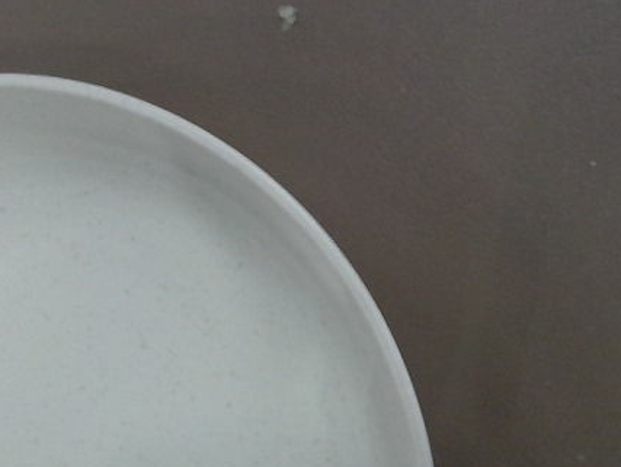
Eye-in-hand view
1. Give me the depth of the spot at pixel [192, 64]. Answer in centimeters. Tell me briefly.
Maybe 17.4 centimetres.
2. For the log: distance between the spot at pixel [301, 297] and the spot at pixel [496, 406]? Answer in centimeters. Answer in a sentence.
The distance is about 5.4 centimetres.
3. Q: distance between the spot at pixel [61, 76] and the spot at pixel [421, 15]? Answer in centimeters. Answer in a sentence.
It comes to 9.6 centimetres.
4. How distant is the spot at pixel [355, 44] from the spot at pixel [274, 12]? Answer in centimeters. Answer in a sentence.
They're about 2.3 centimetres apart.
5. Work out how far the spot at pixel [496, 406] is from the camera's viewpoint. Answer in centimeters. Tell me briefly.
Roughly 16.4 centimetres.
